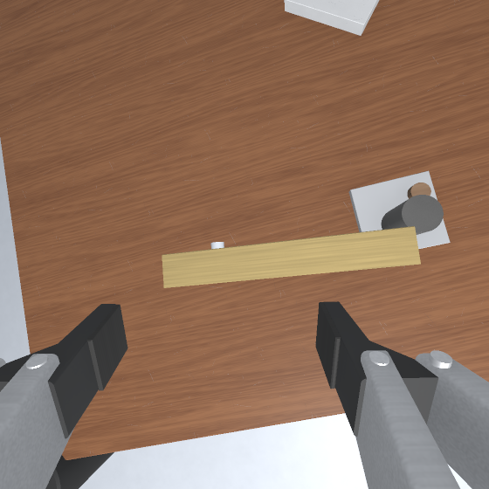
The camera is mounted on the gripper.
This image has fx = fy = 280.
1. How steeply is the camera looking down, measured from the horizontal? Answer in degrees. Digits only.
79
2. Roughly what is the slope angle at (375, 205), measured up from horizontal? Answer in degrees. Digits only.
0
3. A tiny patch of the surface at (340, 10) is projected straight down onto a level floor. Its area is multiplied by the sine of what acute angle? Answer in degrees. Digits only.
89
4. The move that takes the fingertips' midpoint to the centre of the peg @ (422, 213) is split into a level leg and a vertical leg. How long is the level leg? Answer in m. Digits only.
0.166
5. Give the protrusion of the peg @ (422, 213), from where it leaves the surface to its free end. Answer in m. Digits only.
0.065
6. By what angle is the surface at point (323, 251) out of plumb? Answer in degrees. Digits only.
90
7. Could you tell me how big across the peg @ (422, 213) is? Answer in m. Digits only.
0.036
